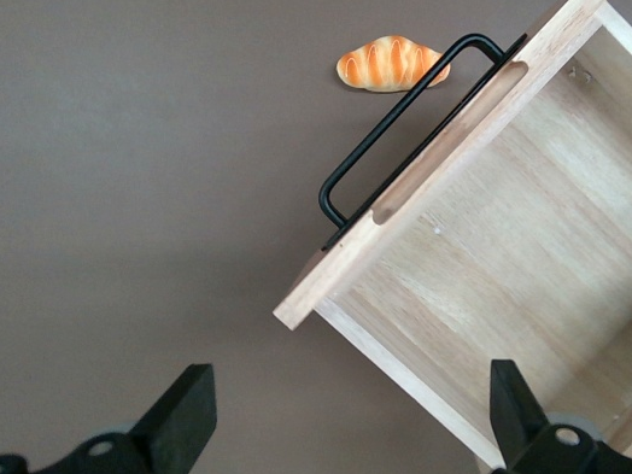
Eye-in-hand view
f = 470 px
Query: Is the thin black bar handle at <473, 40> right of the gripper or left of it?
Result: Right for the thin black bar handle at <473, 40>.
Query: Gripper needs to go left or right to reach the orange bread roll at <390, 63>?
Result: Confirmed: right.
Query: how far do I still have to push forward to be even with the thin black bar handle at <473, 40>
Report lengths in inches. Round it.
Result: 8 inches from the fingertips.
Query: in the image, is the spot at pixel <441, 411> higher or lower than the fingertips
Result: In the image, the spot at pixel <441, 411> appears lower than the fingertips.
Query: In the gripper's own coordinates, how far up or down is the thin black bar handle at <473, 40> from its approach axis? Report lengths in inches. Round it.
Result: The gripper should go 5 inches up.
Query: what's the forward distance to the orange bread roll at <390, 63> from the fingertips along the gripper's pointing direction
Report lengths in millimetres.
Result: 402 millimetres ahead.
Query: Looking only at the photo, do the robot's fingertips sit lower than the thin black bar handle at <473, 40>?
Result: Yes.
